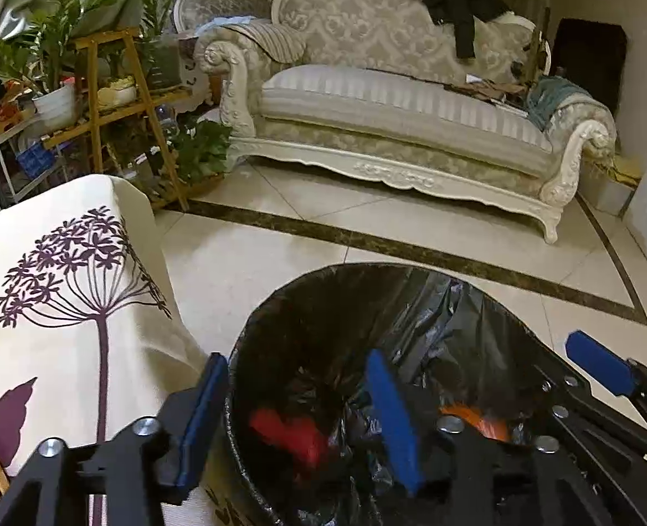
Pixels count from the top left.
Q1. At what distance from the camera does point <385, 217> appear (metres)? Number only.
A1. 1.375

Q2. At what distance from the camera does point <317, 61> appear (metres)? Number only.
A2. 1.667

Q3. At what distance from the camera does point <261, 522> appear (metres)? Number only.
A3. 0.149

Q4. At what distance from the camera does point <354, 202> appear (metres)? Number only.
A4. 1.441

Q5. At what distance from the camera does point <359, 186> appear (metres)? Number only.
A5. 1.542

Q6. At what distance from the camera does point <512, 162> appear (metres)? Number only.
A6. 1.196

